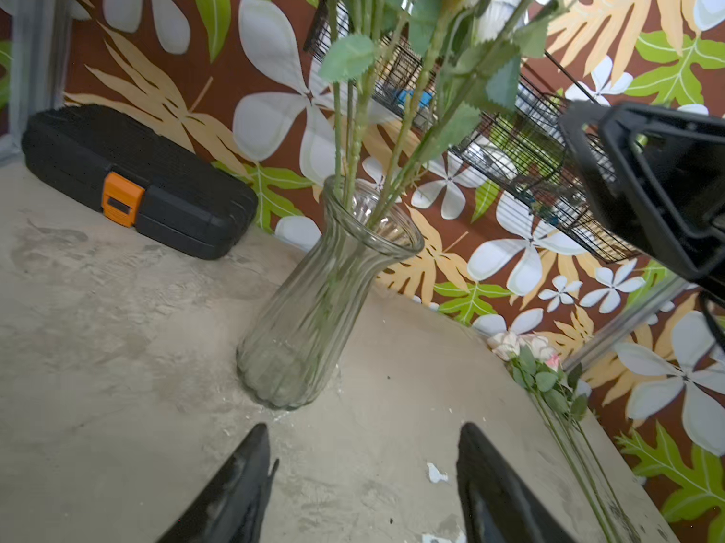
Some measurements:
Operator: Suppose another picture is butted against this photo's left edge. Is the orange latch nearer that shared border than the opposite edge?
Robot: yes
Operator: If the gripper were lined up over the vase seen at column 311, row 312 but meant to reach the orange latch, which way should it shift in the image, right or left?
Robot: left
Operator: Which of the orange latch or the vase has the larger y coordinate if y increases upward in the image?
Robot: the orange latch
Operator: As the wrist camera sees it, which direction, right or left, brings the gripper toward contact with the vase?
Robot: left
